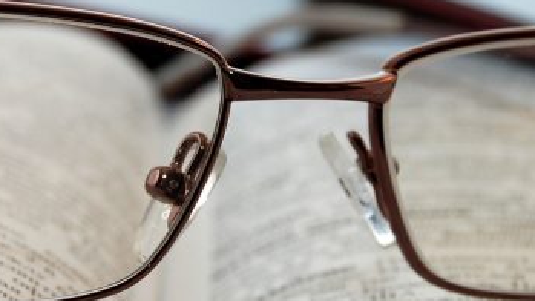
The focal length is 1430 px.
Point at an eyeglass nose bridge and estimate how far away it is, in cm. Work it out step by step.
Location: (307, 88)
Edge pixels: (226, 86), (394, 89)
Size in pixels = √((394 - 226)² + (89 - 86)²) = 168 px
Real size ≈ 1.6 cm
Distance = focal length · real size / size in pixels = 1430 · 1.6 / 168 = 13.6 cm
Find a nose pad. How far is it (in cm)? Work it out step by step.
Location: (175, 192)
Edge pixels: (138, 255), (207, 137)
Size in pixels = √((207 - 138)² + (255 - 137)²) = 137 px
Real size ≈ 1.3 cm
Distance = focal length · real size / size in pixels = 1430 · 1.3 / 137 = 13.6 cm
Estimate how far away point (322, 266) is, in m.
0.140
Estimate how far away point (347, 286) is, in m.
0.138
